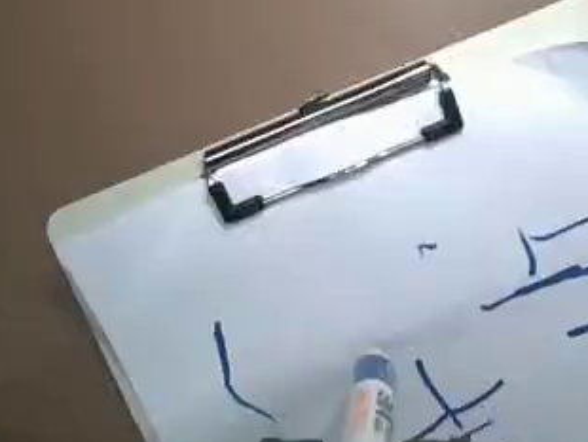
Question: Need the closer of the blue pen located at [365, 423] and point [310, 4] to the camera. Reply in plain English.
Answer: In this photo, of the blue pen located at [365, 423] and point [310, 4], the one closer to the camera is the blue pen located at [365, 423].

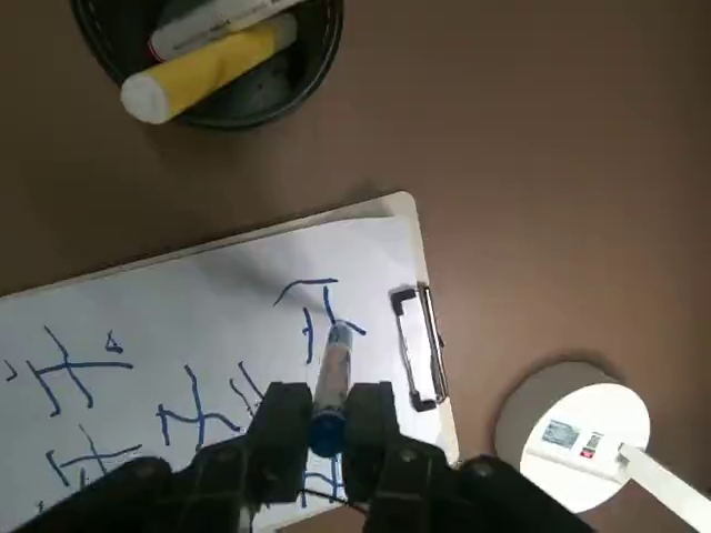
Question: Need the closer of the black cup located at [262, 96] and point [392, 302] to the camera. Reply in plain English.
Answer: In this photo, of the black cup located at [262, 96] and point [392, 302], the one closer to the camera is the black cup located at [262, 96].

